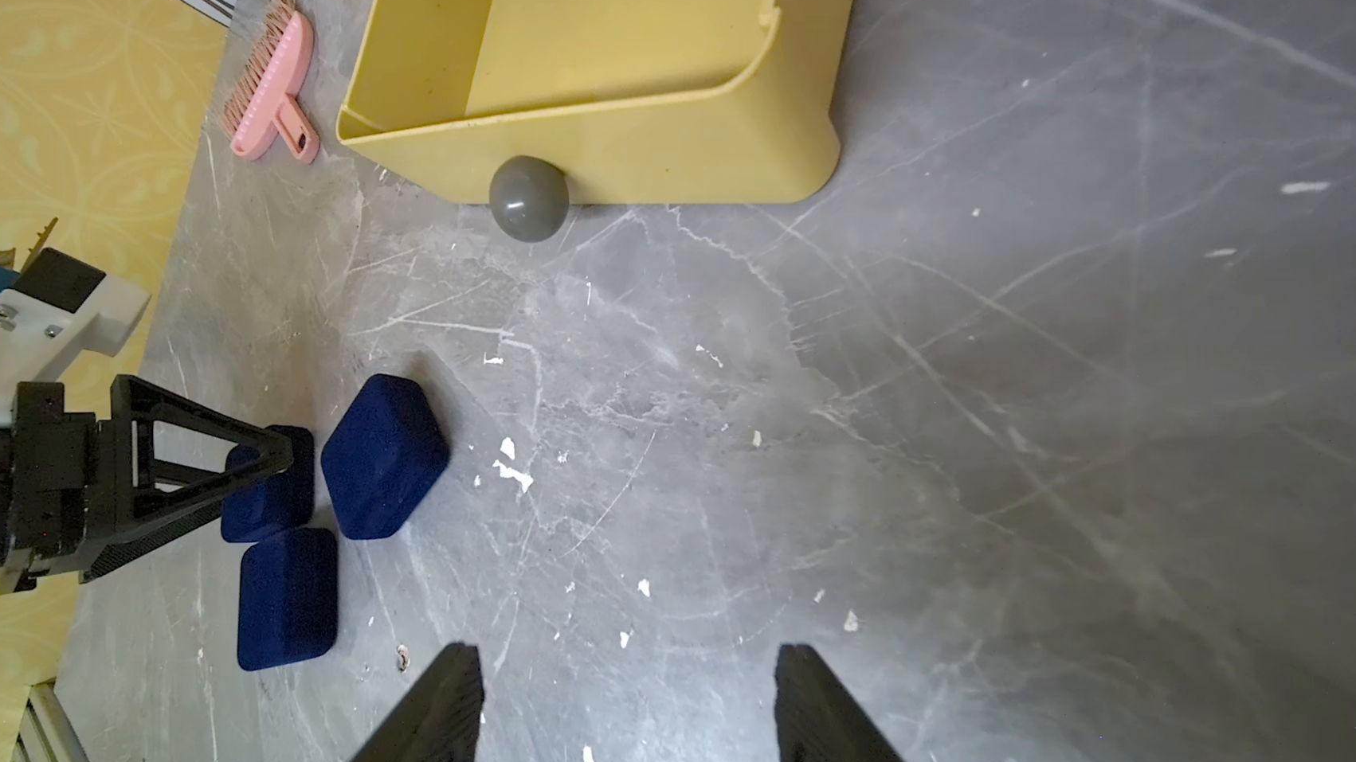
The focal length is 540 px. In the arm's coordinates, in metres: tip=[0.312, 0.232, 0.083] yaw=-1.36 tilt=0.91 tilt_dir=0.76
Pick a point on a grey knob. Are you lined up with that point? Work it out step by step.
Grey knob: pixel (530, 193)
Spot straight below the gripper: (768, 618)
Error right in the picture ≈ -0.060 m
Error up in the picture ≈ 0.129 m
Picture right, in the arm's axes = (cos(yaw), sin(yaw)) = (cos(-1.36), sin(-1.36)) = (0.209, -0.978)
Picture up, in the arm's axes = (-sin(yaw), cos(yaw)) = (0.978, 0.209)
Move = error right × picture right + error up × picture up = -0.060 × (0.209, -0.978) + 0.129 × (0.978, 0.209) = (0.114, 0.086) m
Goal = tip + move = (0.312, 0.232) + (0.114, 0.086) = (0.426, 0.318) m
Distance to move = √(0.114² + 0.086²) = 0.143 m
Lined up (within 0.02 m)? 0.143 ≥ 0.02, so no
